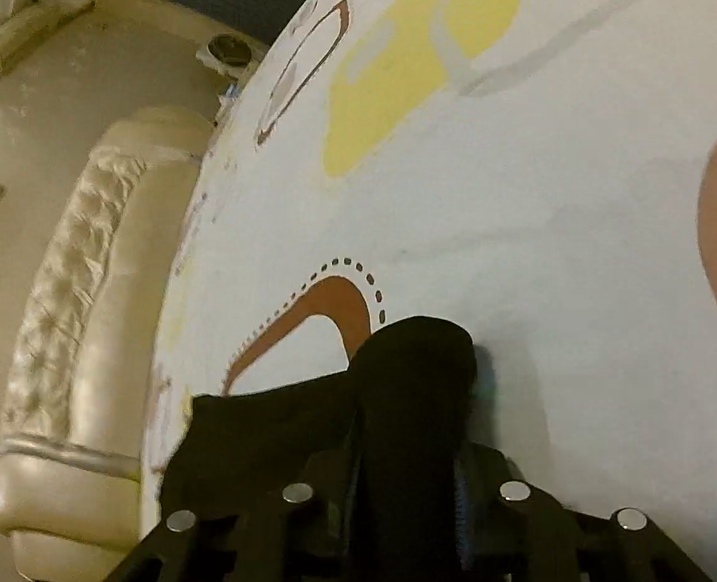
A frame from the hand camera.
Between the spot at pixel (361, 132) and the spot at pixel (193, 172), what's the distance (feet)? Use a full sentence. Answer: distance from the spot at pixel (361, 132) to the spot at pixel (193, 172) is roughly 5.0 feet
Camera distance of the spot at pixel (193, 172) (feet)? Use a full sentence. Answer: The camera sees the spot at pixel (193, 172) at a depth of 4.9 feet.
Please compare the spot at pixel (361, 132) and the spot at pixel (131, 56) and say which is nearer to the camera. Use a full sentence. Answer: Between the spot at pixel (361, 132) and the spot at pixel (131, 56), the lens is nearest to the spot at pixel (361, 132).
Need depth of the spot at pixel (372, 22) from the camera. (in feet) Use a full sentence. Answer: The spot at pixel (372, 22) sits 1.0 feet from the camera.
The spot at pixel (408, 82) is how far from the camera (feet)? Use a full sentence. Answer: The spot at pixel (408, 82) lies at roughly 0.7 feet from the camera.
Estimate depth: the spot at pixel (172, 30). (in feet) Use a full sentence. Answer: Looking through the camera, the spot at pixel (172, 30) is about 7.5 feet away.
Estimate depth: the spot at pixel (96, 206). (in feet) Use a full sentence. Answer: The range from the camera to the spot at pixel (96, 206) is 4.2 feet.
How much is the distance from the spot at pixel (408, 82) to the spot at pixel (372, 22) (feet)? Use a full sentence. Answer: Measured point to point, the spot at pixel (408, 82) and the spot at pixel (372, 22) are 0.6 feet apart.
